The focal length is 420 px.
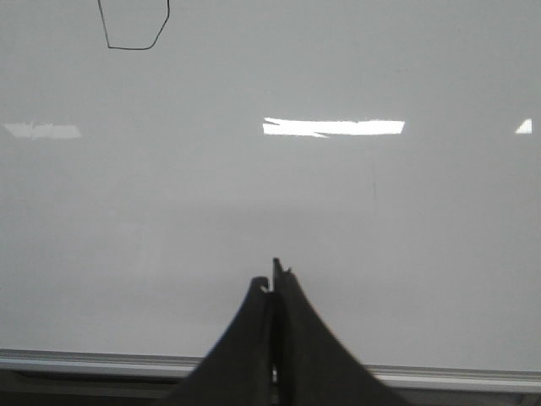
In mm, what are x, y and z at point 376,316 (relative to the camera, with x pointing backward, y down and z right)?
(-358, 106, 93)

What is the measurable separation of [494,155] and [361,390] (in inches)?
12.85

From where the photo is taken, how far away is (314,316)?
8.9 cm

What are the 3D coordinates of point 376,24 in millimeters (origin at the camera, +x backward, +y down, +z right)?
(-336, -135, 87)

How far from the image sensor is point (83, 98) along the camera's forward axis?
36.0cm

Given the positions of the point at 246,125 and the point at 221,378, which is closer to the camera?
the point at 221,378

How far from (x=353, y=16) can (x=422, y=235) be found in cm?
18.7

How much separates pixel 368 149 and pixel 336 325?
153 mm

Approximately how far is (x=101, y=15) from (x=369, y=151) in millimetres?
252

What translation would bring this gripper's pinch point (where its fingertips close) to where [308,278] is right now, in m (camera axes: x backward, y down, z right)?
(-0.242, 0.042, 0.032)

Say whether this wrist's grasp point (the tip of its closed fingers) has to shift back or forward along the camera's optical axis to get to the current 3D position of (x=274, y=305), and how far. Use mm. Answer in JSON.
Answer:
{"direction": "back", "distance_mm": 22}

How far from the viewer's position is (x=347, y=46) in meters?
0.34

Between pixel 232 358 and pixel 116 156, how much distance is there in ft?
1.05

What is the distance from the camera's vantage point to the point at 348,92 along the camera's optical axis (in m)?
0.34

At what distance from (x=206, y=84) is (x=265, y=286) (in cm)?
26.7

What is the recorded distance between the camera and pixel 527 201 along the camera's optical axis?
338mm

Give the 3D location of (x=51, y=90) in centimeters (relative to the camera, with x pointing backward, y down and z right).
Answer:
(-36.2, -8.9, -18.6)

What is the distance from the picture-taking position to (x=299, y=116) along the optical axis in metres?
0.35

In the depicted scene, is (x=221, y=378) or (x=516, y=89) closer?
(x=221, y=378)

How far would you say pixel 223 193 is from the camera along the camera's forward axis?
14.08 inches

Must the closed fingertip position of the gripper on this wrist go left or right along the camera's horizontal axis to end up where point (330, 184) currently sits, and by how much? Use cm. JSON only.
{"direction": "right", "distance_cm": 5.0}

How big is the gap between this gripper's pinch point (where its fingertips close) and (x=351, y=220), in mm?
244

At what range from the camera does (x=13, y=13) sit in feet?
1.18

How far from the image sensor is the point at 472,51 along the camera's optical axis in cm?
33.1

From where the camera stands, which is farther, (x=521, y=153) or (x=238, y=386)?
(x=521, y=153)
